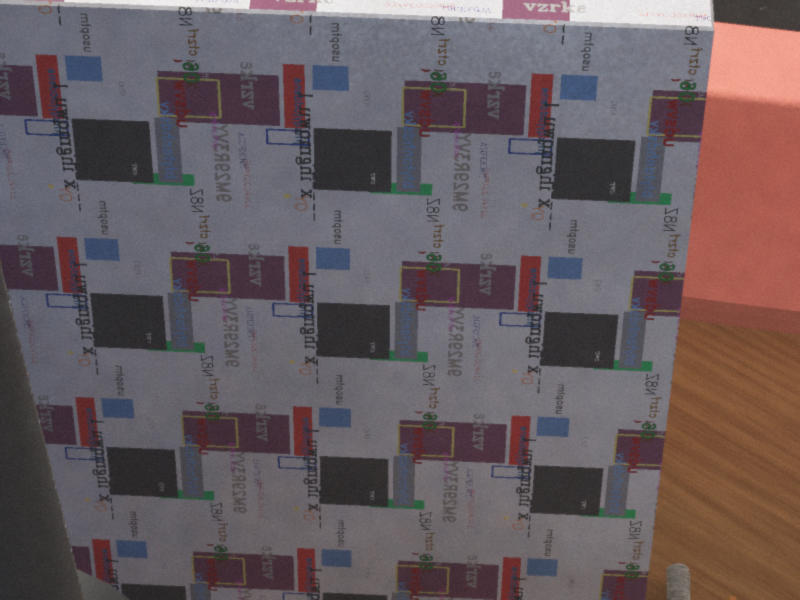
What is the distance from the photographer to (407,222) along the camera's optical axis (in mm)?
680

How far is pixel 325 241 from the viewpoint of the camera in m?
0.69

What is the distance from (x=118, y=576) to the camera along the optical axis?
0.79m

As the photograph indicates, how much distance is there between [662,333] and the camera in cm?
70.4

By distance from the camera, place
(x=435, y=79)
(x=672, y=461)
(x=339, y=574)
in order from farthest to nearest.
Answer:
1. (x=672, y=461)
2. (x=339, y=574)
3. (x=435, y=79)

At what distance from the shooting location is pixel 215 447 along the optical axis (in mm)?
746

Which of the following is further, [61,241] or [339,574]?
[339,574]

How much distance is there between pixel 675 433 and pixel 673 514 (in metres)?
0.04

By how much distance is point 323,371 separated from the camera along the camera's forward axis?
2.368 feet

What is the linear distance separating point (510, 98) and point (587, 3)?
32mm

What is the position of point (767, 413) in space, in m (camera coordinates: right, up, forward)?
(0.133, -0.041, 0.909)

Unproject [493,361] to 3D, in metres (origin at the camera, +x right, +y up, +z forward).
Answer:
(0.027, -0.018, 0.715)

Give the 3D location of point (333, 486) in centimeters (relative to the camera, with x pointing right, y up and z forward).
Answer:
(-2.0, -5.6, 75.6)

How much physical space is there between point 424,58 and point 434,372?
0.11m

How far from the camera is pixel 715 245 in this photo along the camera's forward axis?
95.5cm

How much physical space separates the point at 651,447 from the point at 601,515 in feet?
0.11

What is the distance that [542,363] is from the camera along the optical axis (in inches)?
28.15

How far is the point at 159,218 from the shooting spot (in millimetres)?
683

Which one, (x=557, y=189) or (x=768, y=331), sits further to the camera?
(x=768, y=331)

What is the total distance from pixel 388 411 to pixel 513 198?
91mm

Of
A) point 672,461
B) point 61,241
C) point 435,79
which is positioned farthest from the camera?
point 672,461

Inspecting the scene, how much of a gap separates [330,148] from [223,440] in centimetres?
12.0

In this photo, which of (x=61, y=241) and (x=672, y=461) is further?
(x=672, y=461)
